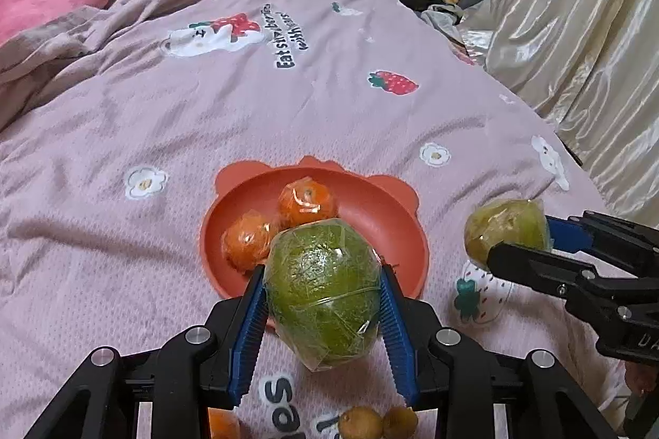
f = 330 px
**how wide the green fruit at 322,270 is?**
Somewhere near 4 centimetres.

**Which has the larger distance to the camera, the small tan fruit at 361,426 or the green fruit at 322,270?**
I'd go with the small tan fruit.

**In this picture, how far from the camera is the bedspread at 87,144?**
Depth: 23 centimetres.

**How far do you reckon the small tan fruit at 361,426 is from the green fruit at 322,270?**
roughly 12 centimetres

